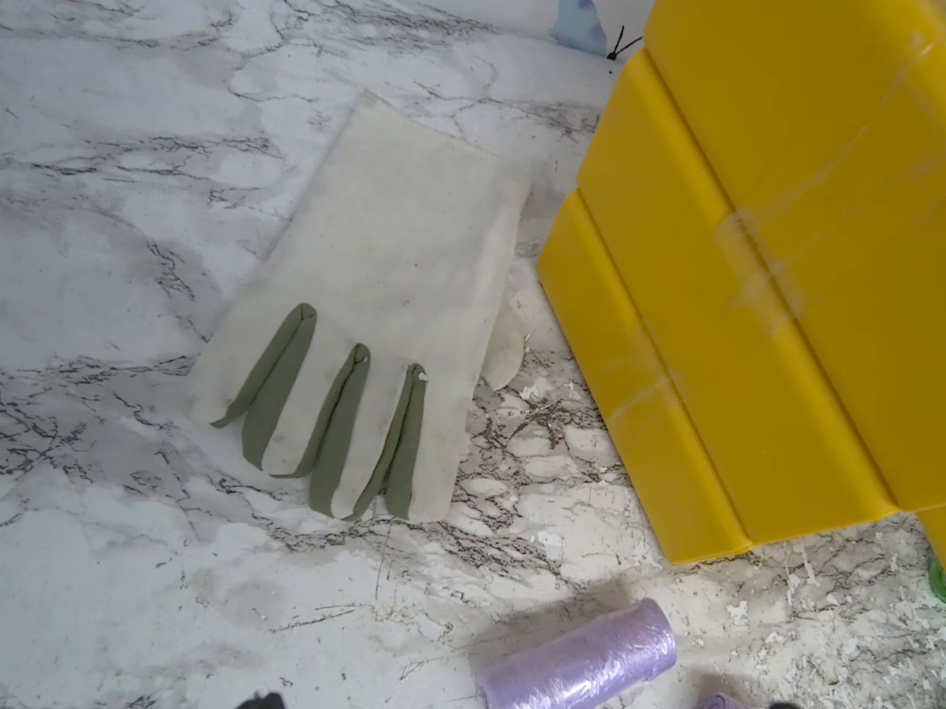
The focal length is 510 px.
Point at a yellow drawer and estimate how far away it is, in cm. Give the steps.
Position in the image: (792, 463)
Edge pixels: (601, 119), (827, 529)
Apparent size = √((827 − 601)² + (529 − 119)²) = 468 px
Physical size ≈ 19.7 cm
Distance from the camera = focal length × physical size ÷ apparent size = 510 × 19.7 ÷ 468 = 21.5 cm
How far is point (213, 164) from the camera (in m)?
0.317
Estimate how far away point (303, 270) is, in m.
0.304
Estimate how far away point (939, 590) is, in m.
0.356
